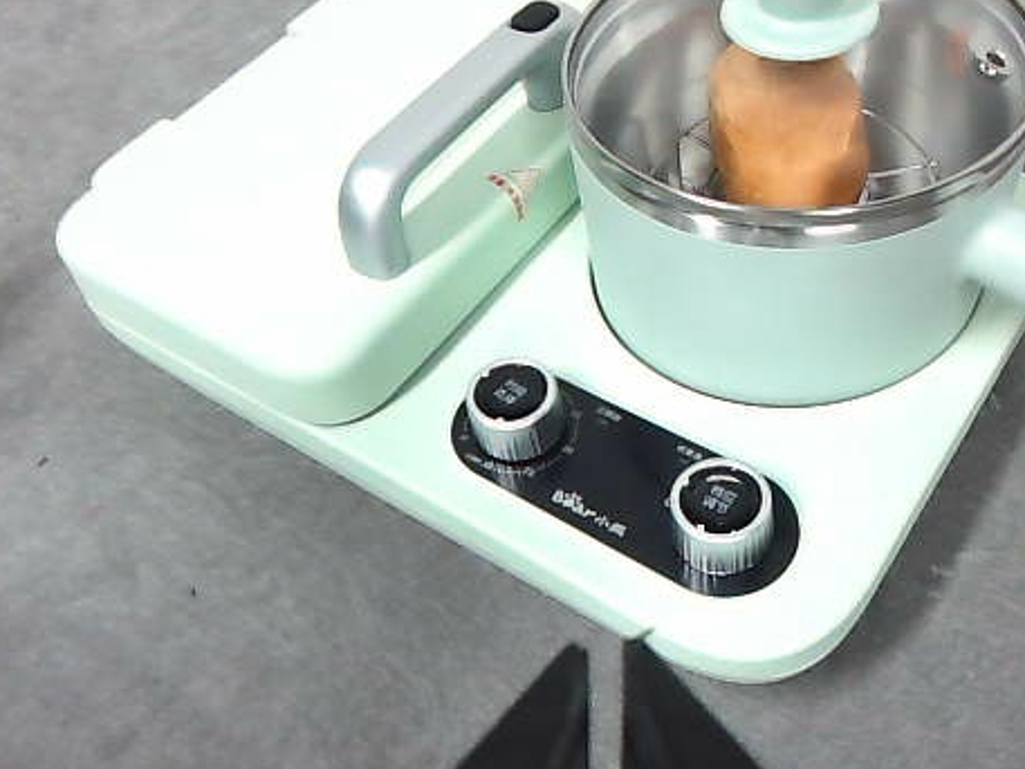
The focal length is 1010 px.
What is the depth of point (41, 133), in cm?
60.5
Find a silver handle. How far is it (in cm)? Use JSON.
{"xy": [429, 144], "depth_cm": 36.2}
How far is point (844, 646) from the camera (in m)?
0.369
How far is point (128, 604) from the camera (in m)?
0.410
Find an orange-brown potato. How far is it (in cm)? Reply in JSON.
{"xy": [786, 131], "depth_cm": 33.1}
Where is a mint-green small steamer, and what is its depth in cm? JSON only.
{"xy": [774, 292], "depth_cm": 31.7}
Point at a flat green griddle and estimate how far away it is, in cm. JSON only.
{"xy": [294, 214], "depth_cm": 40.1}
